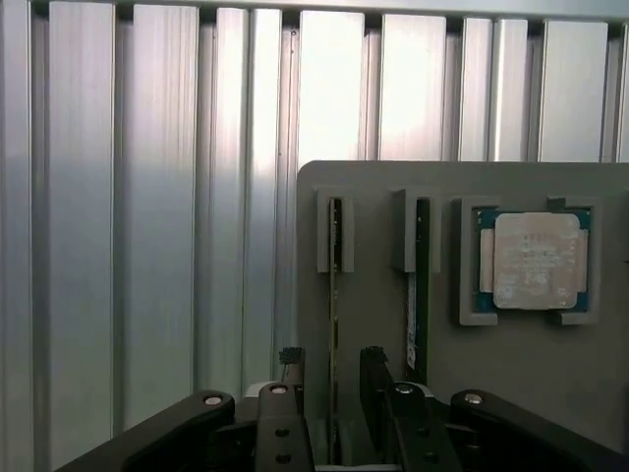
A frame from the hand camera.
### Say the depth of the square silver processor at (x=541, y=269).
It's 171 millimetres away.

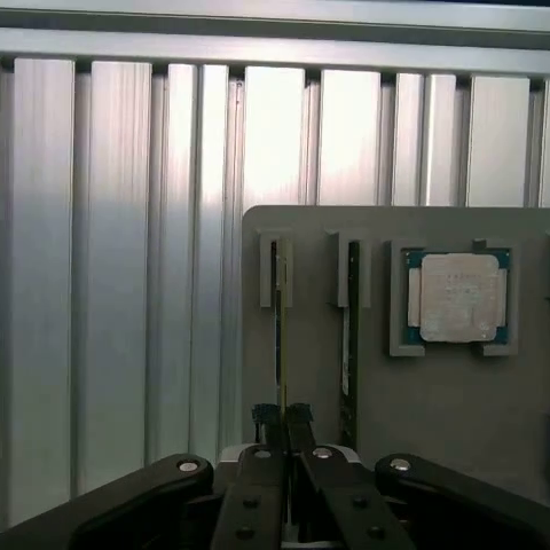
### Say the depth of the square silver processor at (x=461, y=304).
It's 220 millimetres away.

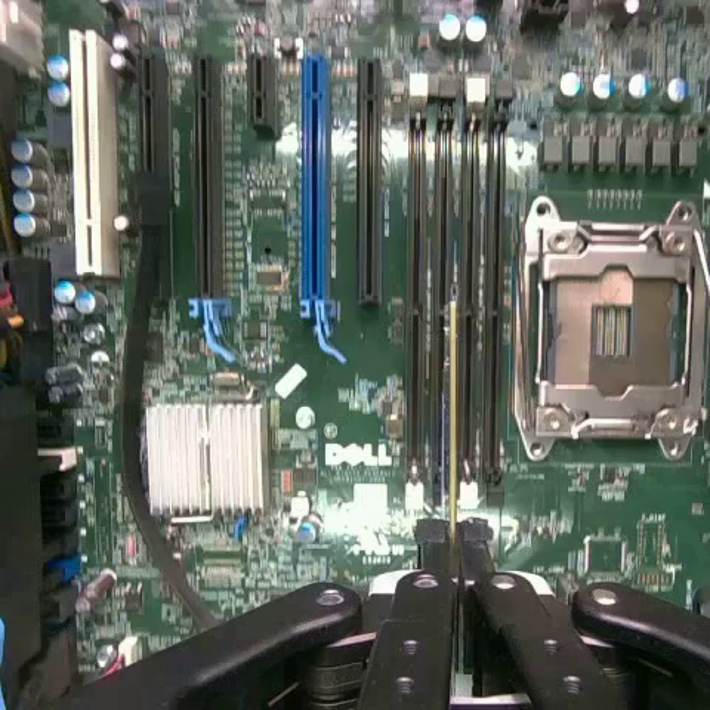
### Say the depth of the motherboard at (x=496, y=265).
It's 236 millimetres away.

